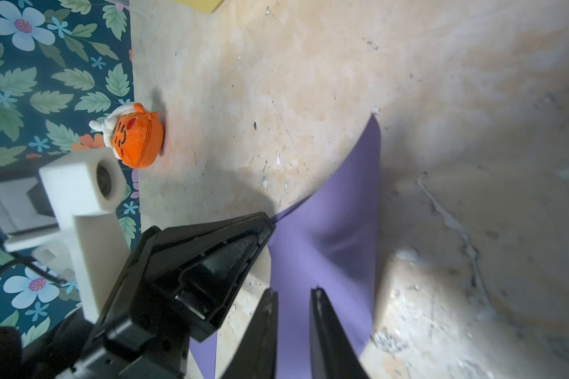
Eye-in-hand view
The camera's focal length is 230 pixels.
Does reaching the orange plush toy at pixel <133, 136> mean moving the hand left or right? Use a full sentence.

To reach the orange plush toy at pixel <133, 136>, the hand has to go left.

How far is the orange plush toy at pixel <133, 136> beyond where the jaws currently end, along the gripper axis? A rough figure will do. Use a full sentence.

Along the tool axis, the orange plush toy at pixel <133, 136> sits beyond the tool tip by 26 cm.

